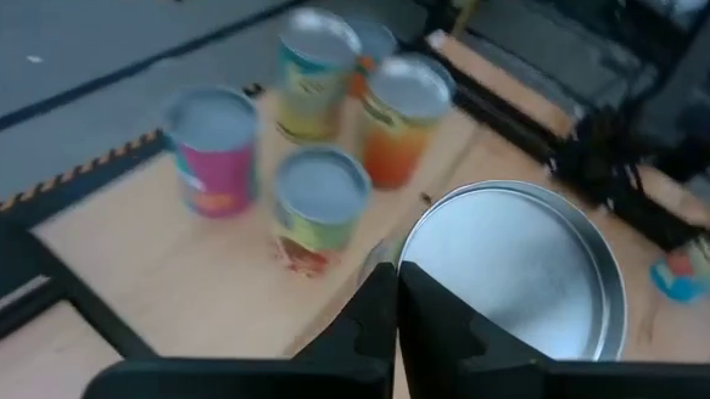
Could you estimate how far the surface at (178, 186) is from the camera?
The depth of the surface at (178, 186) is 33.4 cm.

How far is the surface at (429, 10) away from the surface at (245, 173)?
The real-world distance between the surface at (429, 10) and the surface at (245, 173) is approximately 267.5 cm.

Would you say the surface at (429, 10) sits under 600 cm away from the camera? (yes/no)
yes

